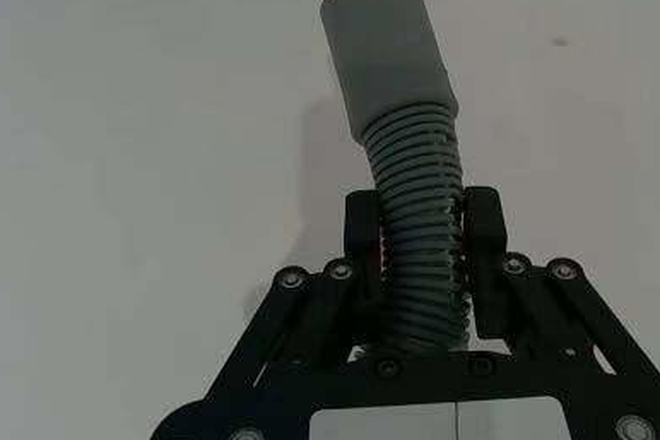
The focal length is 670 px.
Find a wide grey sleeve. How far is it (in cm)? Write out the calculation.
Position in the image: (385, 48)
Edge pixels: (334, 67), (435, 35)
Apparent size = √((435 - 334)² + (67 - 35)²) = 106 px
True size ≈ 2.7 cm
Distance from the camera = focal length × true size / apparent size = 670 × 2.7 / 106 = 17.1 cm
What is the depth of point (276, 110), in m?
0.249
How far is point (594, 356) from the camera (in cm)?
12.8
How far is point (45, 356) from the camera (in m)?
0.199
